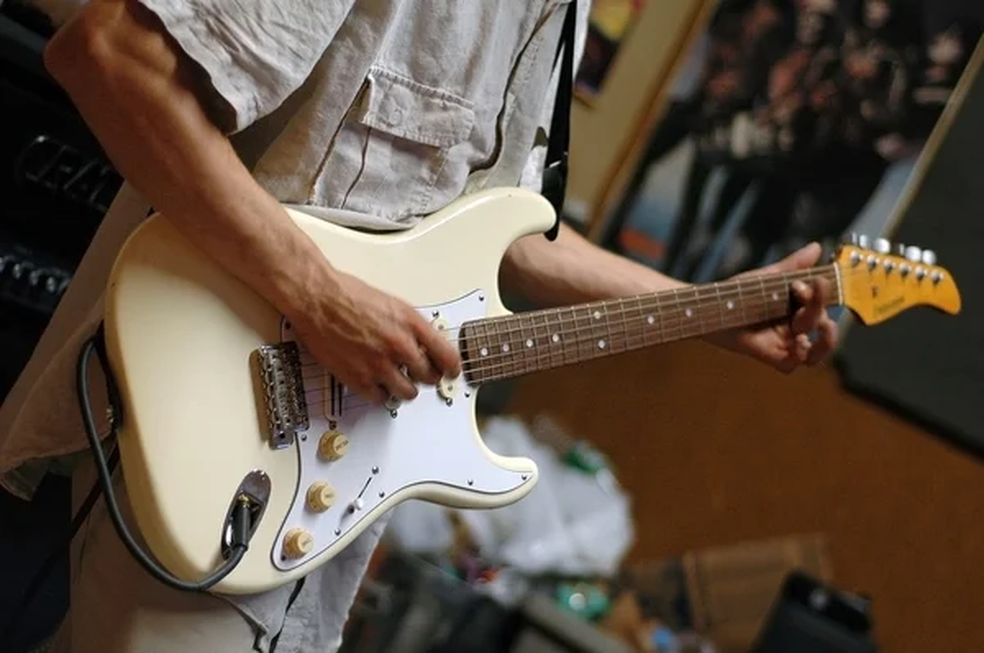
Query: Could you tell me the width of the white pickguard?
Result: 0.6 ft.
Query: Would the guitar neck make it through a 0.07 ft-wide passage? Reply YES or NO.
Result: NO.
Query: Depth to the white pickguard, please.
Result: 4.2 ft.
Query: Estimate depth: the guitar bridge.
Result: 4.0 ft.
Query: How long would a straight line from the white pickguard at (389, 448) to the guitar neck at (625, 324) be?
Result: 1.0 ft.
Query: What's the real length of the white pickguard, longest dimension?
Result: 0.9 ft.
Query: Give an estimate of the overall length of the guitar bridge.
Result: 0.3 ft.
